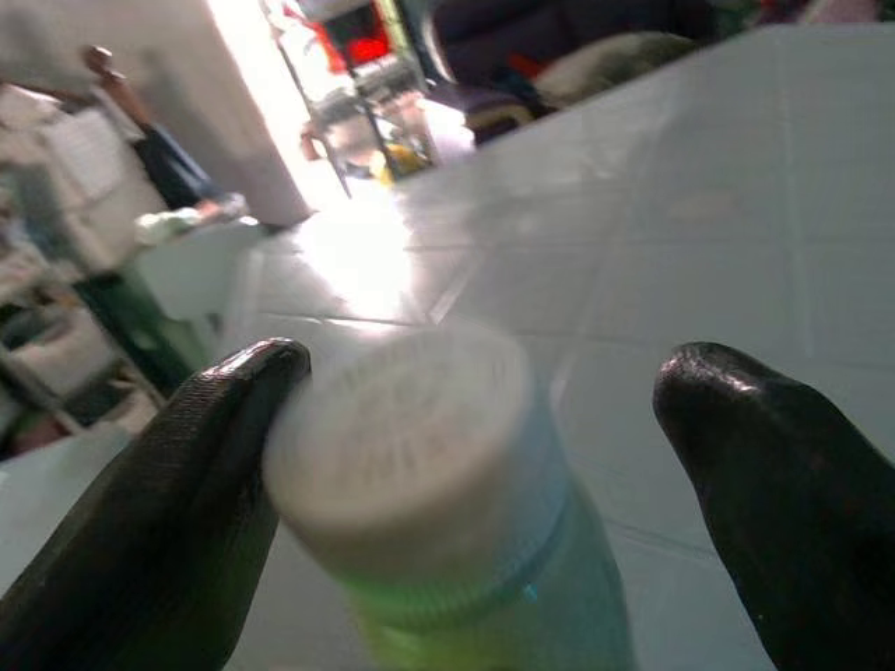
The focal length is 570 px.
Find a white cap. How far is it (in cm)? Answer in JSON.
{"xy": [414, 467], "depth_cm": 6.4}
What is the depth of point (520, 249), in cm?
44.9
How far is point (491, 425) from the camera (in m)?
0.067
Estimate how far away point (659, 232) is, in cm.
39.7
